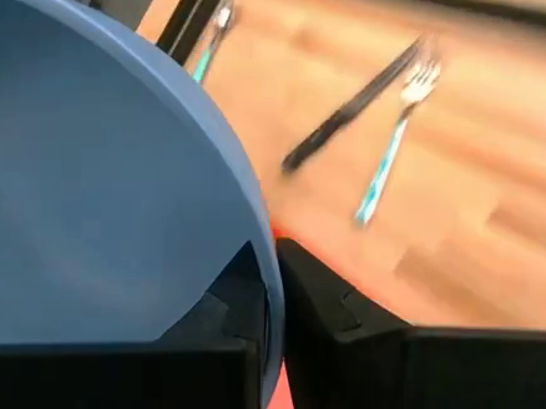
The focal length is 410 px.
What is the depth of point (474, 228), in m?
0.39
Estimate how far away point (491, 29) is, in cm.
41.8
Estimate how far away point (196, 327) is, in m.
0.06
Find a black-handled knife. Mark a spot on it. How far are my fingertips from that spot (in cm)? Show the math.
Where the fingertips would meet: at (269, 256), depth ≈ 10.9 cm
Black-handled knife: at (347, 114), depth ≈ 48.8 cm
Ahead = object depth − fingertip depth = 48.8 − 10.9 = 37.9 cm
Right of the fingertips ≈ 13.1 cm
Down from the fingertips ≈ -10.7 cm
Distance = √(ahead² + right² + down²) = √(37.9² + 13.1² + (-10.7)²) = 41.5 cm
